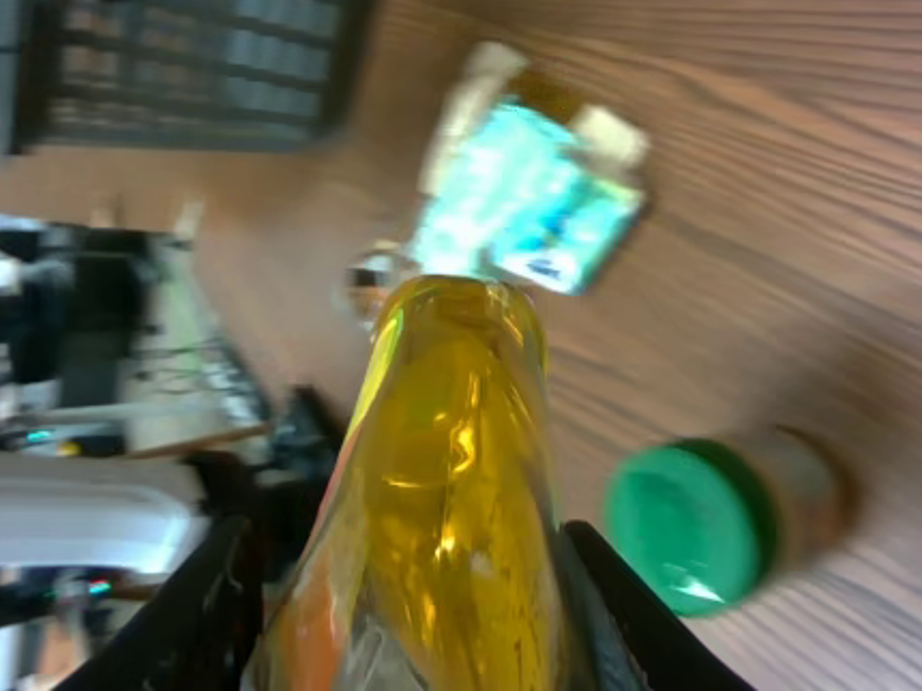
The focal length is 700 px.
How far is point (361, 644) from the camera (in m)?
0.07
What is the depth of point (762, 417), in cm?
32.3
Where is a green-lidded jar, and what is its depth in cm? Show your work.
Pixel: (721, 505)
Edge pixels: (701, 439), (752, 592)
Size in the image = sqrt((752 - 701)**2 + (592 - 439)**2) = 161 px
True size ~ 5.7 cm
Distance from the camera = focal length * true size / size in the image = 700 * 5.7 / 161 = 24.8 cm
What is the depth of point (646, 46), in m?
0.38
